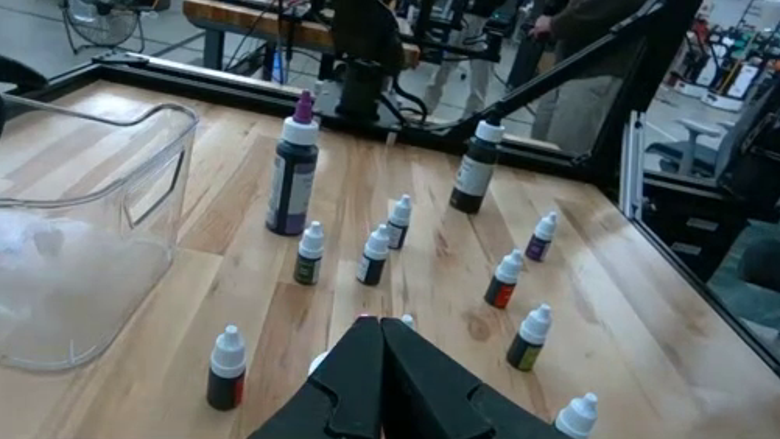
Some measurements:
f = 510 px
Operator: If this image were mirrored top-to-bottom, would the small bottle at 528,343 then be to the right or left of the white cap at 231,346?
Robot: right
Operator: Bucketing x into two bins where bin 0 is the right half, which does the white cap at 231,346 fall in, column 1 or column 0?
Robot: column 1
